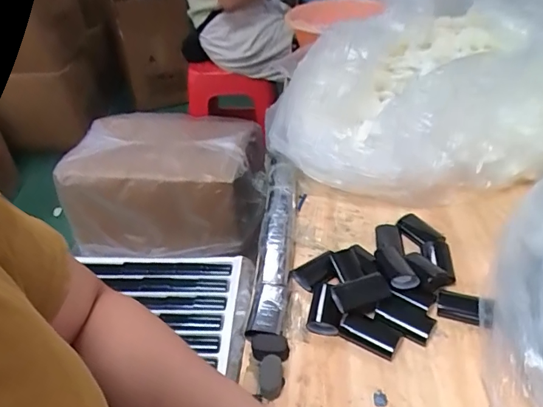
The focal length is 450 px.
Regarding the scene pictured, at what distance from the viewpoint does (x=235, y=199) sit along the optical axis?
1322 millimetres

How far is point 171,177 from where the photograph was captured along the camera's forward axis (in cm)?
127.0

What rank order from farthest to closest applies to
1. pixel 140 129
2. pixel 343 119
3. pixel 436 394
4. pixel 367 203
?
pixel 140 129
pixel 343 119
pixel 367 203
pixel 436 394

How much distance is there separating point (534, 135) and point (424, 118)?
248 mm

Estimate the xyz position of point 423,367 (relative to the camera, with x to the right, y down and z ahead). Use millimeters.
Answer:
(148, 160, 438)

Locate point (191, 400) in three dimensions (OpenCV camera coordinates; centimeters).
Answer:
(-4.9, 11.9, 27.1)

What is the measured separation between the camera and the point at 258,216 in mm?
1325

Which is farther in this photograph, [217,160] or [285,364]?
[217,160]

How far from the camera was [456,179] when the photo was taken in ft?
2.151

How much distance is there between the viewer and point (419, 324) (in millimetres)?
470

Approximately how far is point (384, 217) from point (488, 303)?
0.750ft

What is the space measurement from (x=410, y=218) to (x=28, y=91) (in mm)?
1821

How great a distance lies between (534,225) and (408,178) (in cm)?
15.7

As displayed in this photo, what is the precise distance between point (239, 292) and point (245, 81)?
0.998m

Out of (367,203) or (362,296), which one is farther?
(367,203)

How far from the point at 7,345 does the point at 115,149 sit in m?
1.298

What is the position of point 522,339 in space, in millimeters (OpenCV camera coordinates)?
(223, 122, 400)

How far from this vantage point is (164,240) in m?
1.372

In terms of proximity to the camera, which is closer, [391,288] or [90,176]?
[391,288]

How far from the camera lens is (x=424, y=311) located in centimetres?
48.0

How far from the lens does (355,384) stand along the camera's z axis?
0.434m

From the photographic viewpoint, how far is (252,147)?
1.421 meters

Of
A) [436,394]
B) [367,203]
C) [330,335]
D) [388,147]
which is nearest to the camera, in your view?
[436,394]
